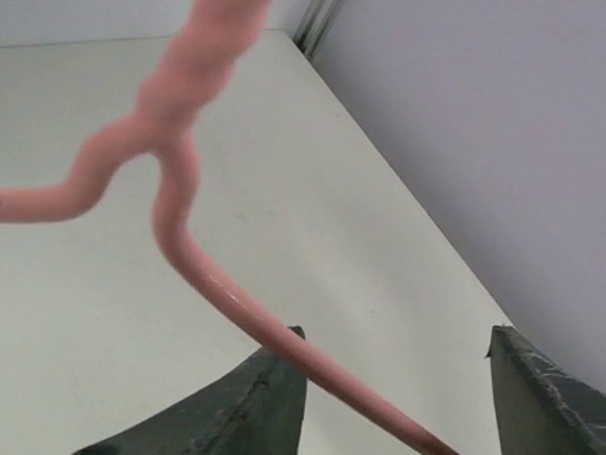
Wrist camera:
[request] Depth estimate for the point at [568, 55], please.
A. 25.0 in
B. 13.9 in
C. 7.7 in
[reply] A. 25.0 in
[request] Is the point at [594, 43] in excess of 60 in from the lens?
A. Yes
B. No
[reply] B. No
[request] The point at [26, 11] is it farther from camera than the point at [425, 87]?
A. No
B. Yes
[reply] A. No
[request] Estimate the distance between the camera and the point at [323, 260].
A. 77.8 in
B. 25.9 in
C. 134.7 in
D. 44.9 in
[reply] B. 25.9 in
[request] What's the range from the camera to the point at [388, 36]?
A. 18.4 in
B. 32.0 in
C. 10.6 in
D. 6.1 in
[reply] B. 32.0 in
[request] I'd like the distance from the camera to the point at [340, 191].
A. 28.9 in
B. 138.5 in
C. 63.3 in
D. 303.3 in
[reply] A. 28.9 in
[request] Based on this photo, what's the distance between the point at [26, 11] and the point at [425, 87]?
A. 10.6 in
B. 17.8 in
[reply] B. 17.8 in
